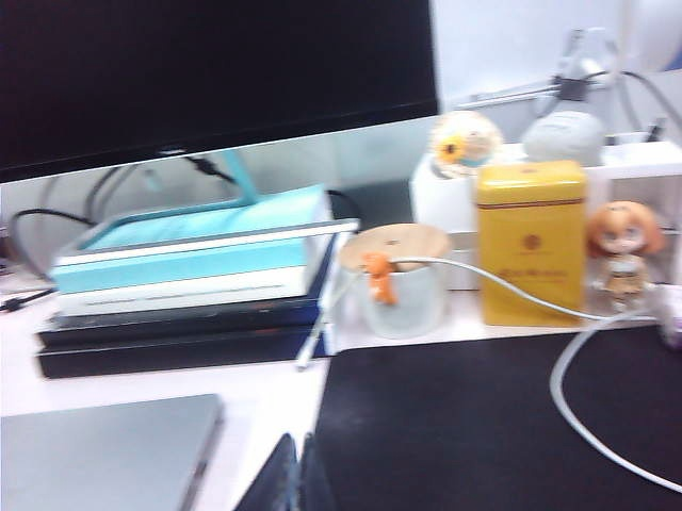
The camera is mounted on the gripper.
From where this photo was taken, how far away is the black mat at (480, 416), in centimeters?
About 33.7 cm
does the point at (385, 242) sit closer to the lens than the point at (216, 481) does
No
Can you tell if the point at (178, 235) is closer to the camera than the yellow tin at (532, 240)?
No
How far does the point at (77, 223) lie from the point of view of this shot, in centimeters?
About 70.0 cm
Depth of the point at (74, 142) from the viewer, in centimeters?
About 48.1 cm
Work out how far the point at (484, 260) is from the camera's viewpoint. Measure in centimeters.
About 41.6 cm
